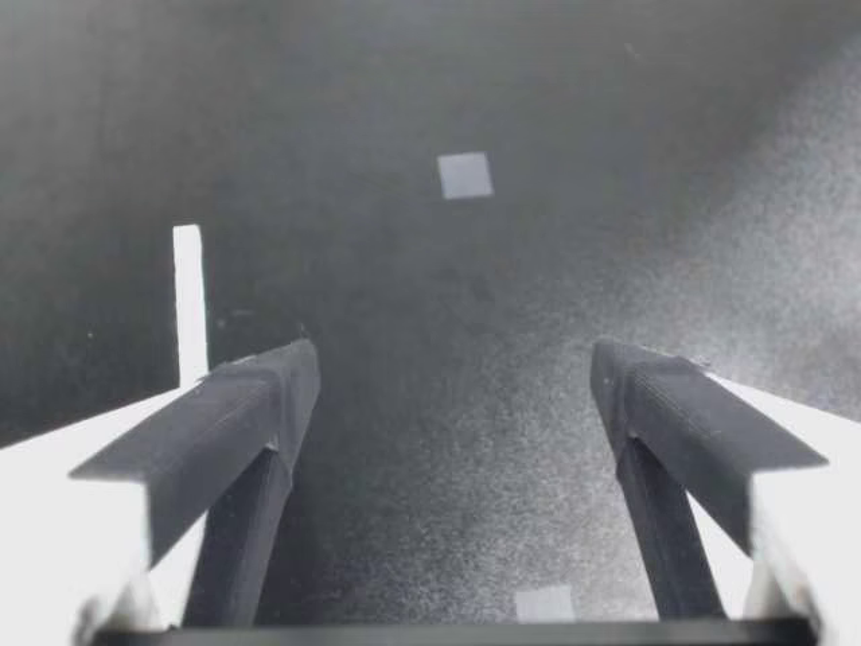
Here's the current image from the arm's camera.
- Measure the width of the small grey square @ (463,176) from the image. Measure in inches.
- About 0.8 inches
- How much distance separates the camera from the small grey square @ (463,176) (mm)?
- About 326 millimeters
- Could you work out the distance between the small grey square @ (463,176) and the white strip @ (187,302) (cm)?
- About 11.1 centimeters
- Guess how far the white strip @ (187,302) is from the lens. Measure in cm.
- About 30.2 centimeters
